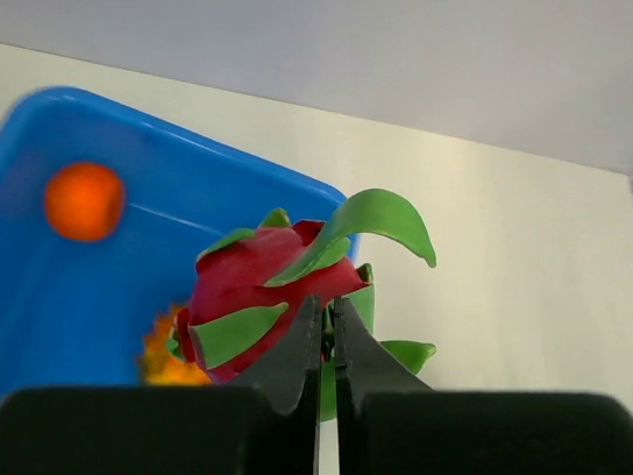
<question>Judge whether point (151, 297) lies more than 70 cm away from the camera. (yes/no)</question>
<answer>no</answer>
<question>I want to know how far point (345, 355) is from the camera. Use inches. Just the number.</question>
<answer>3.6</answer>
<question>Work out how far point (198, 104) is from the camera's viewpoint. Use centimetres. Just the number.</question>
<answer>57.8</answer>
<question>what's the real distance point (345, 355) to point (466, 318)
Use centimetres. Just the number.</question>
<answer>55.1</answer>
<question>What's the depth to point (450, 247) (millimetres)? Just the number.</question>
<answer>632</answer>
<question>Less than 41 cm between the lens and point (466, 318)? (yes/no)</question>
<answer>no</answer>
